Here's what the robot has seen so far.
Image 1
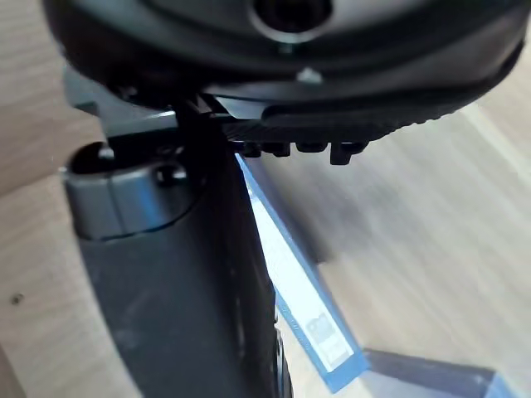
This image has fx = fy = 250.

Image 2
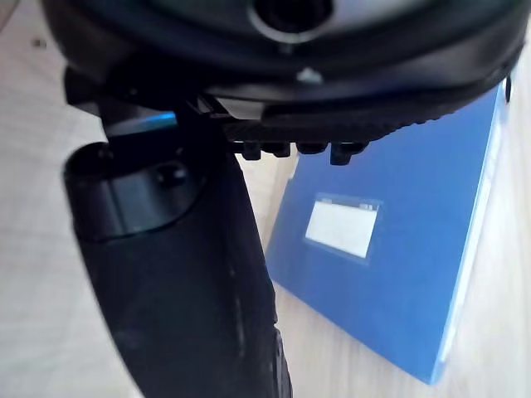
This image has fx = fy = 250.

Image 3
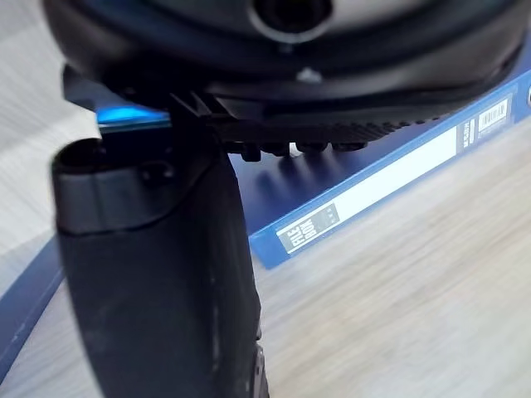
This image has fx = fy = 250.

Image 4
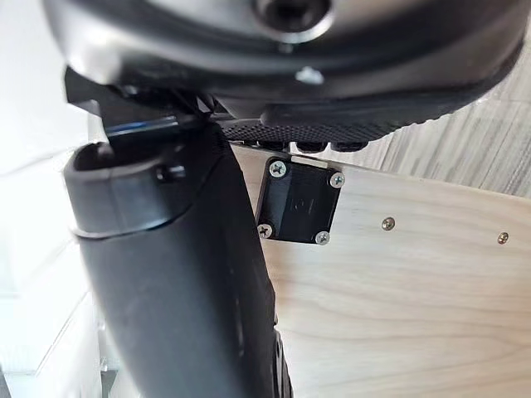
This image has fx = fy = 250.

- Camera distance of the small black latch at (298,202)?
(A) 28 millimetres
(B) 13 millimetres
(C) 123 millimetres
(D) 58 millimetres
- C
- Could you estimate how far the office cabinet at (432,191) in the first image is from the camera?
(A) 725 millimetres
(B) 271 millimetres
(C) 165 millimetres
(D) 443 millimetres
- C
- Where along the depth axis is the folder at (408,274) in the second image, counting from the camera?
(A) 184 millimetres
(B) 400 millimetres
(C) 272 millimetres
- A
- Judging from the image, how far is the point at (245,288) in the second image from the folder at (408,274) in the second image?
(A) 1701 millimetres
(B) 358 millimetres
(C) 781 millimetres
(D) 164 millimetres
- D
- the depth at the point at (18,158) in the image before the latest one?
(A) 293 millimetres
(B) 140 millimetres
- A
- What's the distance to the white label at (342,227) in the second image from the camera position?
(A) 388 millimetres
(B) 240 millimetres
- B
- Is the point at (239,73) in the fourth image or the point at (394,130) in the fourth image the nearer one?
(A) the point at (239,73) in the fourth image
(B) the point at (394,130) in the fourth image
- A
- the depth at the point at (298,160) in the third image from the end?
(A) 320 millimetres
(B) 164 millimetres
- A
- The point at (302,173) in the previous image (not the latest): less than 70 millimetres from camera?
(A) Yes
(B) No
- B
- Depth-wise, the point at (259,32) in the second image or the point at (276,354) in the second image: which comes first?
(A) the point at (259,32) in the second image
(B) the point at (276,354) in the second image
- A
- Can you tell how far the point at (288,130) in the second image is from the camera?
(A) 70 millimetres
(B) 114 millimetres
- A
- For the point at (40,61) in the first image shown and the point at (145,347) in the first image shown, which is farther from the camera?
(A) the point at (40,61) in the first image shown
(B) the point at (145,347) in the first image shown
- A
